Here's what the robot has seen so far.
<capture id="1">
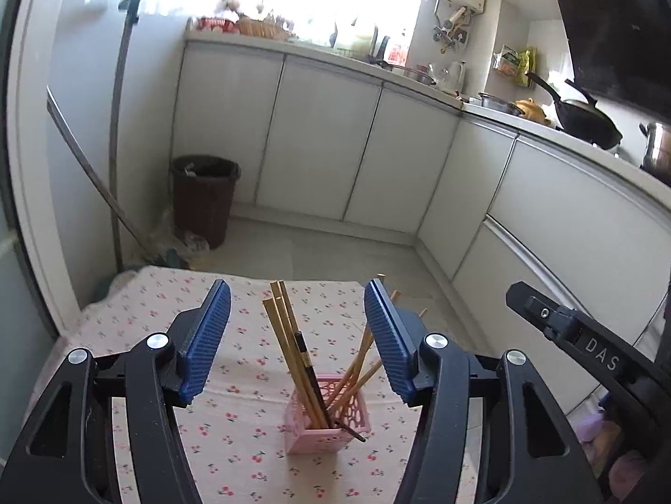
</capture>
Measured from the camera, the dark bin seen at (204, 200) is 0.92 m away.
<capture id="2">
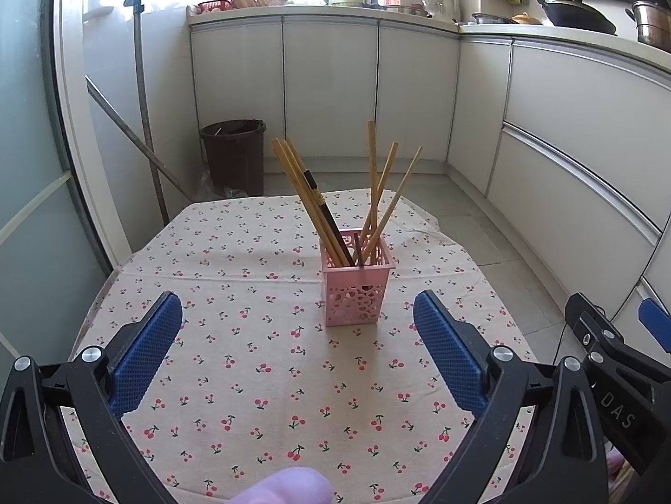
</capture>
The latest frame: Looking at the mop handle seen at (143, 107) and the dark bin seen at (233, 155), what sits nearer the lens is the mop handle.
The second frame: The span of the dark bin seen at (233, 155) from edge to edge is 0.22 m.
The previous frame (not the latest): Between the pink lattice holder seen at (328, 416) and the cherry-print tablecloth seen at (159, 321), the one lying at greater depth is the cherry-print tablecloth.
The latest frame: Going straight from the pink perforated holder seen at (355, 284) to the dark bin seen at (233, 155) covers 0.82 m.
